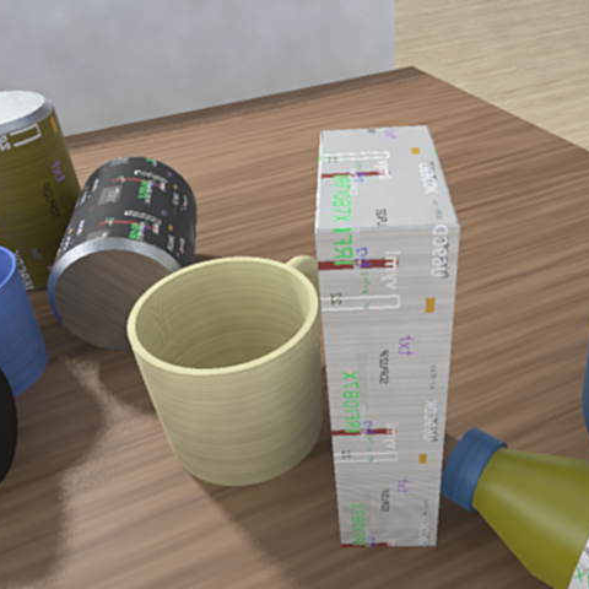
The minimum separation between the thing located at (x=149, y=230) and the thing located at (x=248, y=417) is 0.03 metres.
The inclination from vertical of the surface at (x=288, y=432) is 3°.
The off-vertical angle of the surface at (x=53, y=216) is 0°.
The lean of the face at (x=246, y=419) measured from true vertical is 2°.
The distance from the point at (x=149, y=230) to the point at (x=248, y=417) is 0.13 metres.
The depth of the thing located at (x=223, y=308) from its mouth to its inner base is 0.07 metres.
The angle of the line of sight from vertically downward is 54°.
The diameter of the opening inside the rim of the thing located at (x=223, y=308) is 0.07 metres.
